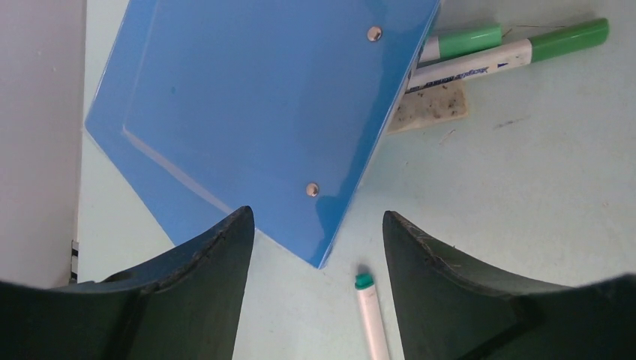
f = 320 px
Would the teal cap near (583, 35) get closer to the centre if the camera's view shifted left? Answer in JSON.

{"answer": "no"}

If the teal cap near (583, 35) is the target, which direction of camera turn would correct the aim, right or left? Answer in JSON.

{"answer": "right"}

